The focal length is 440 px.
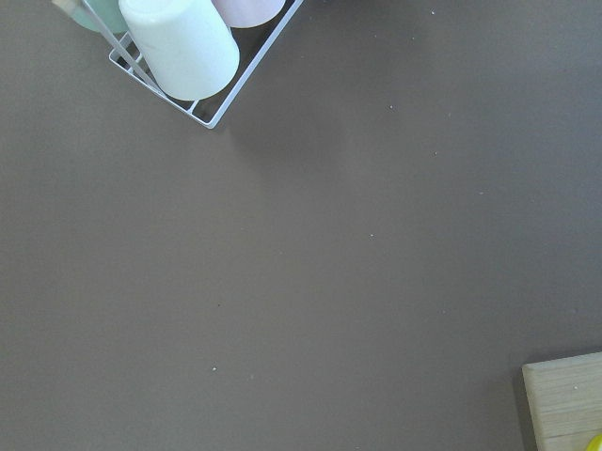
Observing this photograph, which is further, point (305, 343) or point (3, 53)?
point (3, 53)

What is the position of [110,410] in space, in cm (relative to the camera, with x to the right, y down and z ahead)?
(-18.5, 17.6, 42.2)

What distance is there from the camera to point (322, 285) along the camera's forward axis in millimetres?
428

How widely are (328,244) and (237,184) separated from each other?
0.110m

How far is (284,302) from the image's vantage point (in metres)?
0.428

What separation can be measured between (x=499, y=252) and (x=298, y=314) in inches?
8.07

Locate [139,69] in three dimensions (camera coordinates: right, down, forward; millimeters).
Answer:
(-146, -144, 396)

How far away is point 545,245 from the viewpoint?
1.395 ft

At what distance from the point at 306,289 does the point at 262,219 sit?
0.269 feet

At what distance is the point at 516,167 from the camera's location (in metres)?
0.434

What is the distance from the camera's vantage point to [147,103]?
1.487ft

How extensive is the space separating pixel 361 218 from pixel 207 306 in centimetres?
17.5

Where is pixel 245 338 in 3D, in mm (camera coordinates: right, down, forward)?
(-55, 108, 425)

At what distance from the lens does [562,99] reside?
0.439 meters

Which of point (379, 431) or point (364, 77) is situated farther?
point (364, 77)

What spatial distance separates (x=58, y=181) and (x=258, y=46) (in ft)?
0.813

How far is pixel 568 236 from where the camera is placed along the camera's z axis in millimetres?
426

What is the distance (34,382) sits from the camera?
0.428 meters

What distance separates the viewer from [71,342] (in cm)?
43.0

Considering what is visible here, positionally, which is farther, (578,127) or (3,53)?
(3,53)

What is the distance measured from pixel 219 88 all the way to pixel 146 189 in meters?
0.144
